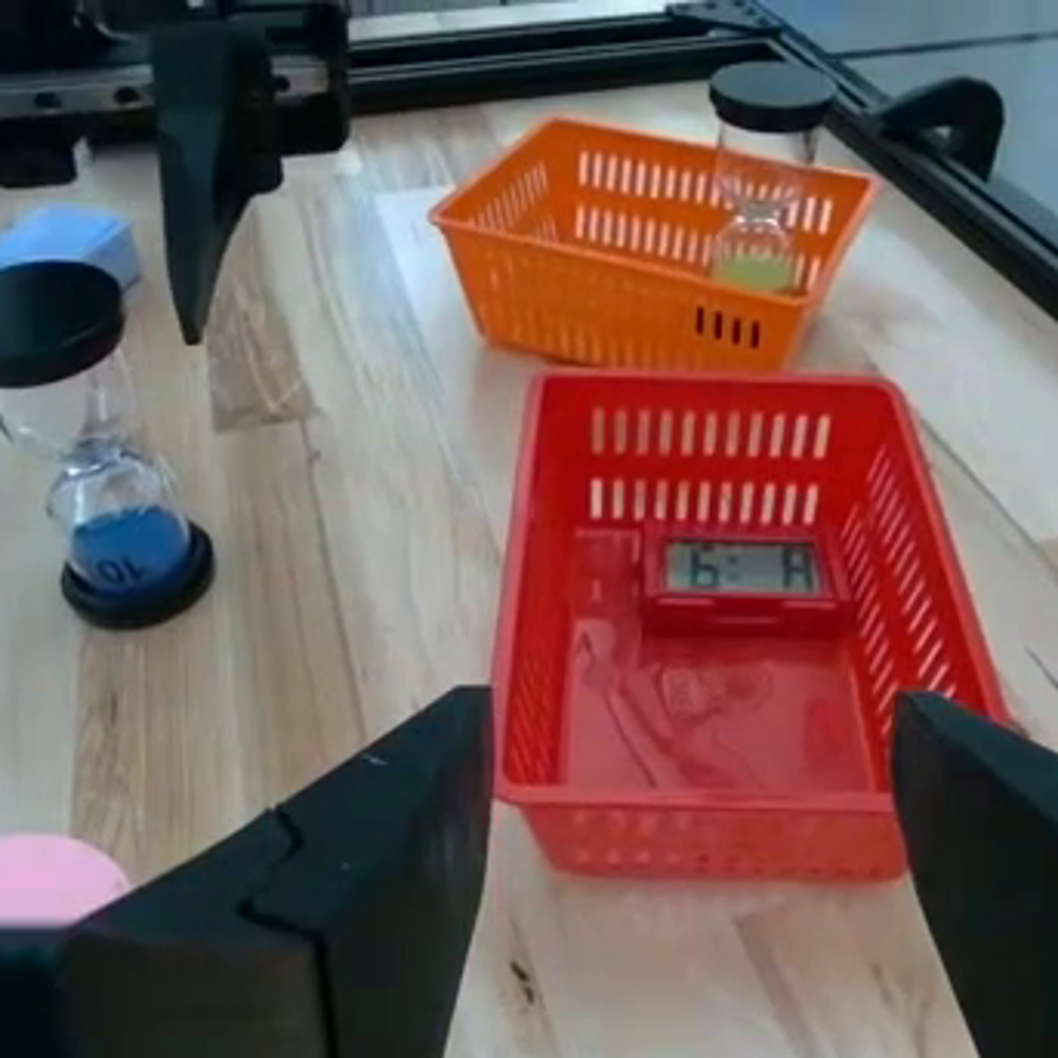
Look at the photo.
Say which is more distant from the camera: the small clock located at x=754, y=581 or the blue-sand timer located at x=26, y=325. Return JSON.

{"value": "small clock"}

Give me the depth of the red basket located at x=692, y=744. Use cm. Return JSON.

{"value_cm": 27.8}

